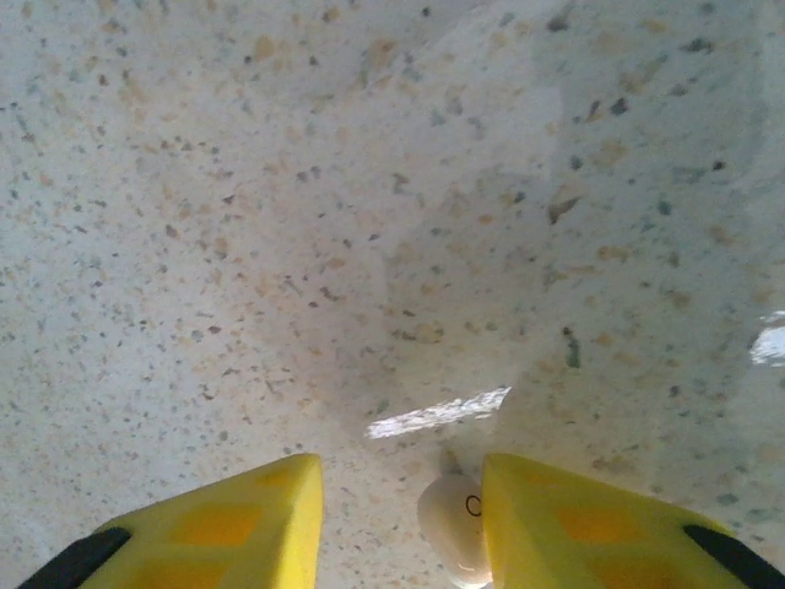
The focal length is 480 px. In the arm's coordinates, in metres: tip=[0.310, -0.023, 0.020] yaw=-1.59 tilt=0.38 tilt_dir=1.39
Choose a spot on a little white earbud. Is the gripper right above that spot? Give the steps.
Little white earbud: at (449, 525)
Spot straight below the gripper: (421, 440)
Gap right in the image ≈ 0.009 m
Gap up in the image ≈ -0.013 m
Image right, in the arm's axes = (cos(yaw), sin(yaw)) = (cos(-1.59), sin(-1.59)) = (-0.019, -1.000)
Image up, in the arm's axes = (-sin(yaw), cos(yaw)) = (1.000, -0.019)
Move = gap right * image right + gap up * image up = 0.009 * (-0.019, -1.000) + (-0.013) * (1.000, -0.019) = (-0.013, -0.009) m
Goal = tip + move = (0.310, -0.023) + (-0.013, -0.009) = (0.297, -0.032) m
Distance to move = sqrt((-0.013)^2 + (-0.009)^2) = 0.016 m
Lined up (within 0.02 m)? 0.016 < 0.02, so yes
